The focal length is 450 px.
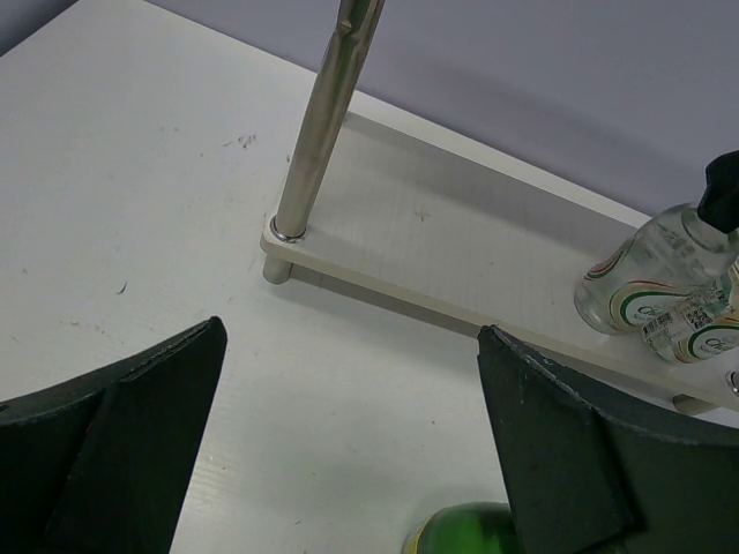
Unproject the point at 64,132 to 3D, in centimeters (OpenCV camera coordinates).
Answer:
(-28.6, -13.9, 42.1)

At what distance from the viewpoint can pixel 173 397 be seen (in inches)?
4.41

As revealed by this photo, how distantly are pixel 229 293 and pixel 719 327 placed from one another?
408mm

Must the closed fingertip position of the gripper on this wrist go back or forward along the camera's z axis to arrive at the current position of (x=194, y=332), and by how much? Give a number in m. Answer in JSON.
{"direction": "back", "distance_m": 0.020}

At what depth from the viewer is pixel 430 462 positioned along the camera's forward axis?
14.40 inches

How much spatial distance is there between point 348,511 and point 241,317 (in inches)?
6.80

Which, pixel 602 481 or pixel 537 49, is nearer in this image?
pixel 602 481

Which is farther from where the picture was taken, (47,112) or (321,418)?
(47,112)

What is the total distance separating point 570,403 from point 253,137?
477mm

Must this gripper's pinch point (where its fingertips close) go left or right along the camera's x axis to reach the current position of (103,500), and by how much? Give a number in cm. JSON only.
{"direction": "left", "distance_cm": 4.3}

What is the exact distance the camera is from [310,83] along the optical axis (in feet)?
1.900

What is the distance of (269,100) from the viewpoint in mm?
536

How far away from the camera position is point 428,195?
1.439 ft

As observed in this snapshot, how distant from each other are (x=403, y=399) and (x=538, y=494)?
0.295m

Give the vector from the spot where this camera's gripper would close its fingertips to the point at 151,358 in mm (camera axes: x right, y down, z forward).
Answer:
(-45, 1, -43)

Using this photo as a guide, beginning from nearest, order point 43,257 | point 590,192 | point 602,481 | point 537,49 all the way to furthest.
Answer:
point 602,481
point 43,257
point 537,49
point 590,192

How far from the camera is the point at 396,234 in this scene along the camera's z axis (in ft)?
1.304

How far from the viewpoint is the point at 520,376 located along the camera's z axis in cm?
10.9

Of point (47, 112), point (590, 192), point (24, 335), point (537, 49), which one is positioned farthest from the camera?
point (590, 192)

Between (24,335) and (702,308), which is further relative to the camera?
(702,308)

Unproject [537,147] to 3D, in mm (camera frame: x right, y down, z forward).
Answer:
(234, -183, 621)

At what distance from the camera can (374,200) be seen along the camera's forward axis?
0.412 metres

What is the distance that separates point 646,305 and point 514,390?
0.318 m

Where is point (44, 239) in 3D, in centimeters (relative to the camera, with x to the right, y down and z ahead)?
(-26.1, -3.3, 36.1)

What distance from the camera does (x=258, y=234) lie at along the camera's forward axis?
0.429 m

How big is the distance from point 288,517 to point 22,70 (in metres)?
0.489

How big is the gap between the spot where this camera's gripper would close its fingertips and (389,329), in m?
0.275
